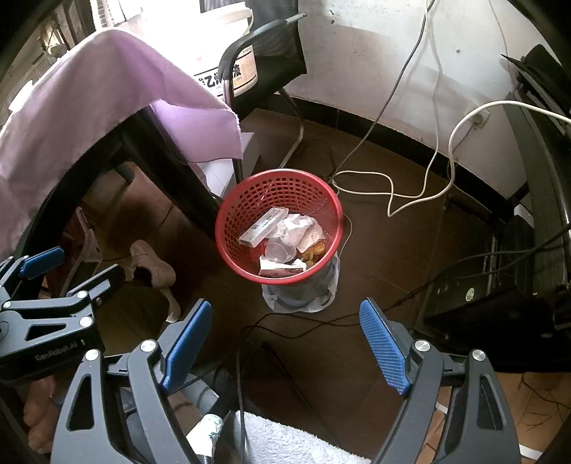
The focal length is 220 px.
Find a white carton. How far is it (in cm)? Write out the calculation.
Position in the image: (262, 227)
Opposite edges: (244, 245), (284, 207)
Size in pixels = √((284 - 244)² + (245 - 207)²) = 55 px
Actual size ≈ 10.7 cm
Distance from the camera = focal length × actual size / size in pixels = 220 × 10.7 / 55 = 42.8 cm
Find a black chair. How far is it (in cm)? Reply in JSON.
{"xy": [264, 64], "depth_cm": 52.3}
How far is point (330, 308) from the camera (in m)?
0.67
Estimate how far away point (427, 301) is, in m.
0.58
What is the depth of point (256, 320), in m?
0.69
